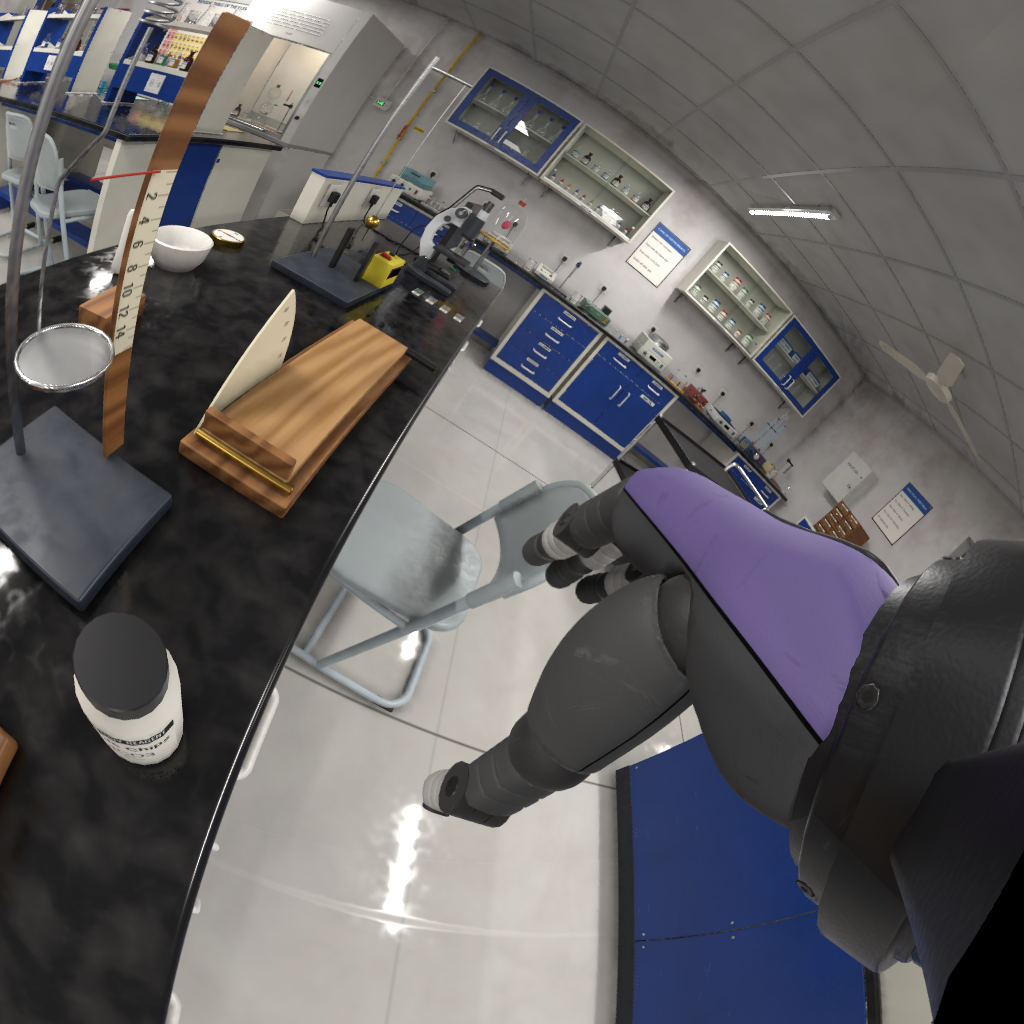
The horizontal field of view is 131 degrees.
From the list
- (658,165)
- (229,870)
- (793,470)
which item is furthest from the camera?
(793,470)

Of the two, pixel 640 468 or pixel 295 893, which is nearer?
pixel 295 893

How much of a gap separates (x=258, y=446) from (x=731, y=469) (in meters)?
4.253

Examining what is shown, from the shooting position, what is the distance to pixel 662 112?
2.073 metres

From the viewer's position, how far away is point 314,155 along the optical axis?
2680 millimetres

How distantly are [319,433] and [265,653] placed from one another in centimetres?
28.5

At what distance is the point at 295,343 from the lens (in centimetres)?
66.7

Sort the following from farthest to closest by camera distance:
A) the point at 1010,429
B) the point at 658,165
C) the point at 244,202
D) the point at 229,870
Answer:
1. the point at 658,165
2. the point at 244,202
3. the point at 1010,429
4. the point at 229,870

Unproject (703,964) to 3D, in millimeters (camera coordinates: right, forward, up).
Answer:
(571, 745, -1348)

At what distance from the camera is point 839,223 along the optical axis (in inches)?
66.61

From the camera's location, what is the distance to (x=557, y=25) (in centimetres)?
156.0

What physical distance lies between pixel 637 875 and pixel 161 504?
1.737 metres

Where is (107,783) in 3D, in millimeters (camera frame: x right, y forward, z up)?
(-287, 180, -193)

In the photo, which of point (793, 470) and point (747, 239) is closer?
point (747, 239)

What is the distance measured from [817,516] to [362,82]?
567.6cm

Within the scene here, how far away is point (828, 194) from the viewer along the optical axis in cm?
152.2

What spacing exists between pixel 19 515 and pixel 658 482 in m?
0.477

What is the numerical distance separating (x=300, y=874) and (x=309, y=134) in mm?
4339

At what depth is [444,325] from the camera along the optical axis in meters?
1.137

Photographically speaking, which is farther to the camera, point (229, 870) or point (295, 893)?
point (295, 893)

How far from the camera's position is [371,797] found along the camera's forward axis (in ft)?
3.415

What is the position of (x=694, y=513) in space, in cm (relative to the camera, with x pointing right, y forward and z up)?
(3.9, 8.9, 0.0)

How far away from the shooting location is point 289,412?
50.4cm
